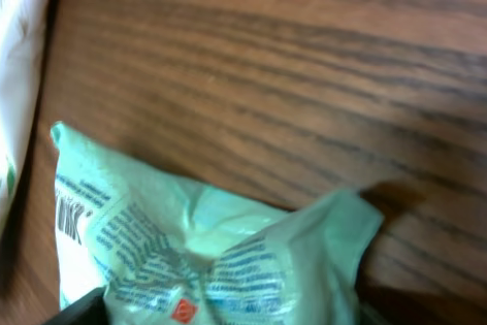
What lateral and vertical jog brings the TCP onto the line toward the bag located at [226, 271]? Needs 0.0 inches right and 0.7 inches up to point at the bag located at [226, 271].
